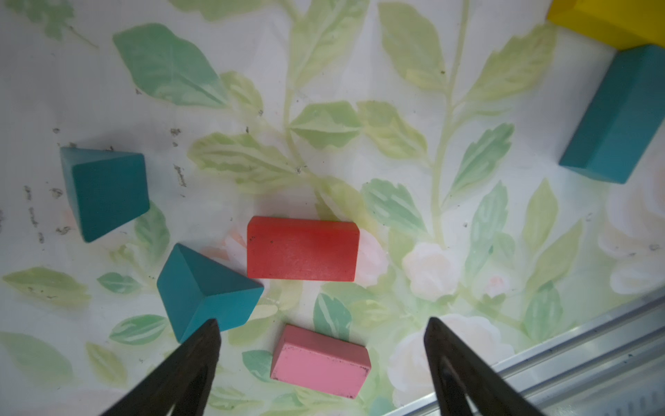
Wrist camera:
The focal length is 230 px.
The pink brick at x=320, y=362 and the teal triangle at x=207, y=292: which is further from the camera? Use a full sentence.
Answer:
For the pink brick at x=320, y=362 versus the teal triangle at x=207, y=292, the deeper object is the pink brick.
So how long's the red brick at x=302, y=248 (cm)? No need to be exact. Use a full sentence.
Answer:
End to end, the red brick at x=302, y=248 spans about 6 cm.
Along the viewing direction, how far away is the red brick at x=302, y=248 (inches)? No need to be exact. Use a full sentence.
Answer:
The estimated depth of the red brick at x=302, y=248 from the camera is 5 in.
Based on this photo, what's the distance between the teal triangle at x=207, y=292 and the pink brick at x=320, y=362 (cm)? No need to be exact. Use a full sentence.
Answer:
The estimated distance from the pink brick at x=320, y=362 to the teal triangle at x=207, y=292 is 8 cm.
